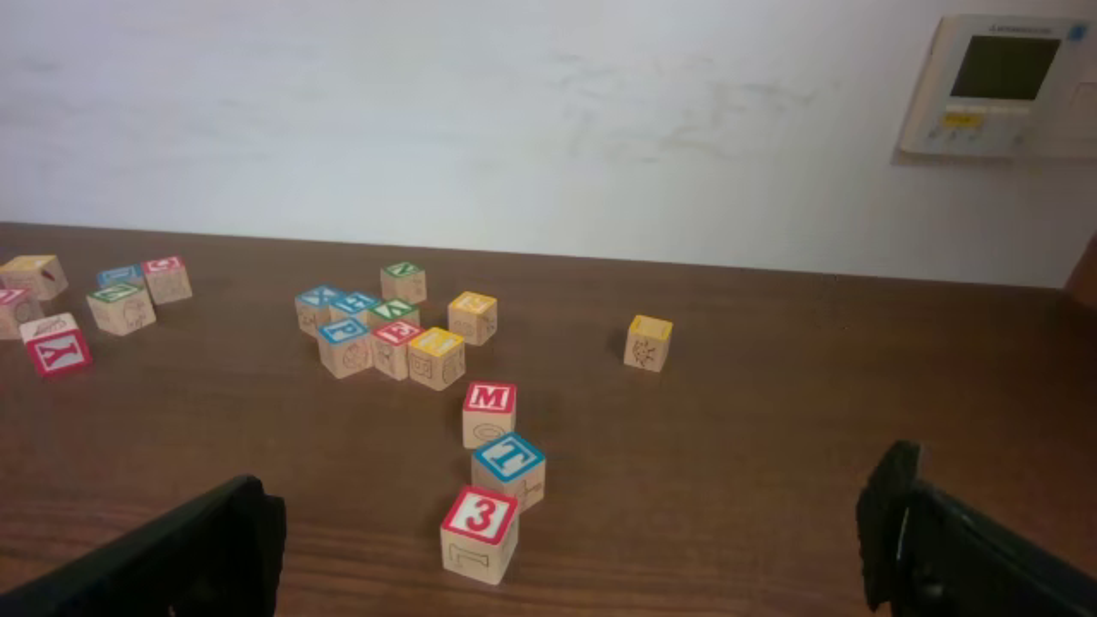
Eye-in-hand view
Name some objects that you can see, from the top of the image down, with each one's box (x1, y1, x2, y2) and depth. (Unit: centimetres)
1. white wall thermostat: [900, 15, 1090, 158]; 52.1 cm
2. wooden alphabet block: [0, 255, 69, 302]; 48.3 cm
3. wooden alphabet block: [142, 257, 192, 305]; 48.9 cm
4. wooden alphabet block: [381, 262, 427, 303]; 50.6 cm
5. wooden alphabet block: [96, 264, 146, 288]; 47.5 cm
6. wooden alphabet block: [87, 283, 156, 336]; 44.4 cm
7. wooden alphabet block: [295, 285, 345, 338]; 44.6 cm
8. wooden alphabet block: [449, 291, 497, 346]; 45.0 cm
9. wooden alphabet block: [329, 291, 381, 329]; 44.9 cm
10. wooden alphabet block: [367, 298, 420, 329]; 44.1 cm
11. wooden alphabet block: [21, 314, 93, 377]; 39.4 cm
12. wooden alphabet block: [624, 315, 672, 372]; 43.2 cm
13. wooden alphabet block: [319, 317, 372, 379]; 40.5 cm
14. wooden alphabet block: [370, 320, 423, 380]; 40.4 cm
15. wooden alphabet block: [408, 327, 465, 391]; 39.4 cm
16. wooden alphabet block: [463, 382, 518, 449]; 34.0 cm
17. wooden alphabet block: [471, 432, 547, 512]; 30.2 cm
18. wooden alphabet block: [441, 487, 519, 584]; 26.1 cm

